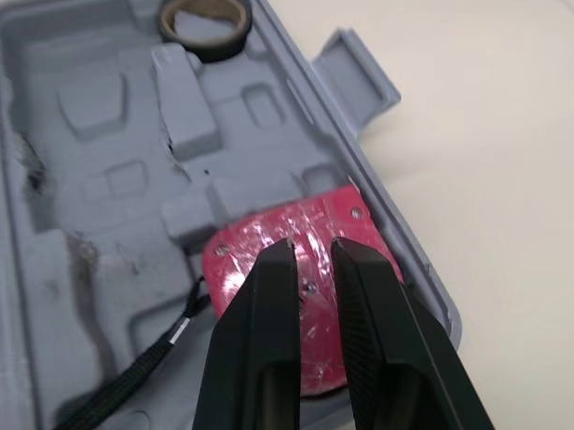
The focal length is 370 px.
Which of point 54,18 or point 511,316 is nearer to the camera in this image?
point 511,316

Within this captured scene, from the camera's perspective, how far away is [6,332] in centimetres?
9.9

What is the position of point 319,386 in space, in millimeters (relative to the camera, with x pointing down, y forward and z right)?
(45, 95, 8)

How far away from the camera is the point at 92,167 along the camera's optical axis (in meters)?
0.142

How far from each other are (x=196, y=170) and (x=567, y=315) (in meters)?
0.149

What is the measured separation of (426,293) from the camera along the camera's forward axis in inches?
4.47

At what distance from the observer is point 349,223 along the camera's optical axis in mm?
119

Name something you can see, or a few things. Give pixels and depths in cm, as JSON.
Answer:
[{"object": "tape measure", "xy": [248, 248], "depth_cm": 11.3}]

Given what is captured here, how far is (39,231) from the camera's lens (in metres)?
0.118

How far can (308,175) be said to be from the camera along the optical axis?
0.143m

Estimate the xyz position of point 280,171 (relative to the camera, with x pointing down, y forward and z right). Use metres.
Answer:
(-0.015, 0.130, -0.002)

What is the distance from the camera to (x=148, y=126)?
0.151 meters

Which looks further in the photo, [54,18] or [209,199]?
[54,18]

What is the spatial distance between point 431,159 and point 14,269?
159 millimetres

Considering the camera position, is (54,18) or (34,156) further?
(54,18)

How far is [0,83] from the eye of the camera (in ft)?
0.456

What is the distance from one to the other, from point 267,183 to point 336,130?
0.035m

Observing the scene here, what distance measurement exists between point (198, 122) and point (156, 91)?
3.5 centimetres
